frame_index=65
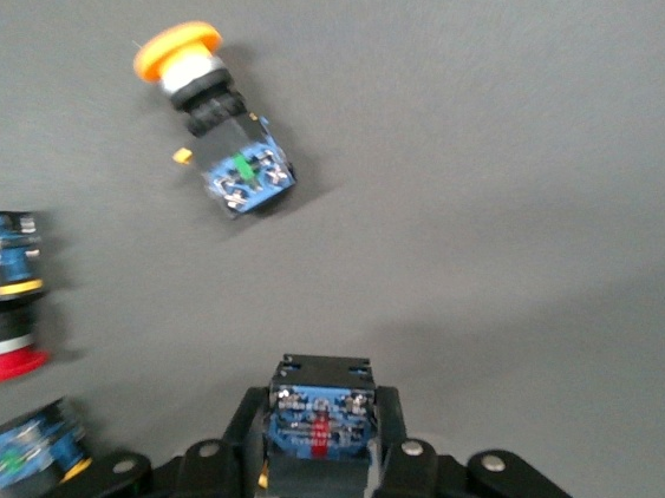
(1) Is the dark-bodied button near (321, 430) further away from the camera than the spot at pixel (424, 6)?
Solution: no
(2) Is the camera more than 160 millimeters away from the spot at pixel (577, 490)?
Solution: yes
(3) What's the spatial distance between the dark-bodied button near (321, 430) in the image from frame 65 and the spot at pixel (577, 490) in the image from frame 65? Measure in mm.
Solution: 197
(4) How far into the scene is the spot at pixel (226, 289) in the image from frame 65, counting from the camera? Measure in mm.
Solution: 234
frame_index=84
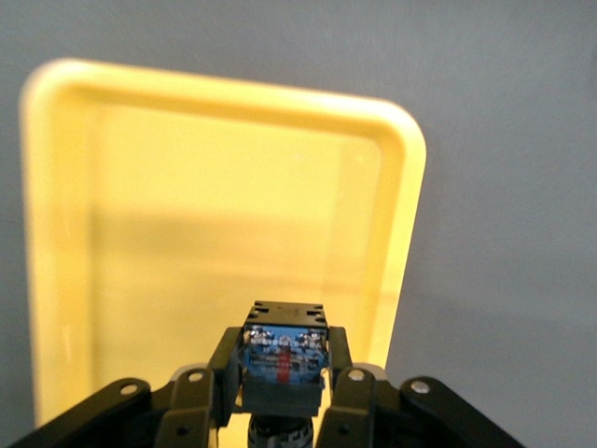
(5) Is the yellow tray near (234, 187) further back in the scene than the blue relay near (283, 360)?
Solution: yes
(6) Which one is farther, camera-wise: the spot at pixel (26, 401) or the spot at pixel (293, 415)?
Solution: spot at pixel (26, 401)
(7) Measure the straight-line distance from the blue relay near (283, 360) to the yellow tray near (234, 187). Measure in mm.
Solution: 164
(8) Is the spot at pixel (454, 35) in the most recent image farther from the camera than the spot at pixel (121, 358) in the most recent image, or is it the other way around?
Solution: spot at pixel (121, 358) in the most recent image
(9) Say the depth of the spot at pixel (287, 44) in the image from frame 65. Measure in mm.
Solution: 218
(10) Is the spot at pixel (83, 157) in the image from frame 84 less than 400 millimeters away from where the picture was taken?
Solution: yes
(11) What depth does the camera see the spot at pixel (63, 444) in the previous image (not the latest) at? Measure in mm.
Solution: 226
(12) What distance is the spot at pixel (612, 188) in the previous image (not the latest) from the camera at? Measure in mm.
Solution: 229
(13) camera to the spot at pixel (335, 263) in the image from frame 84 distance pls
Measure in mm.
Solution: 291
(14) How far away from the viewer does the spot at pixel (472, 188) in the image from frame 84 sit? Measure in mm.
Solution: 279
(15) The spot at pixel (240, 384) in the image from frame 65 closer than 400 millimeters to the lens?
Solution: yes
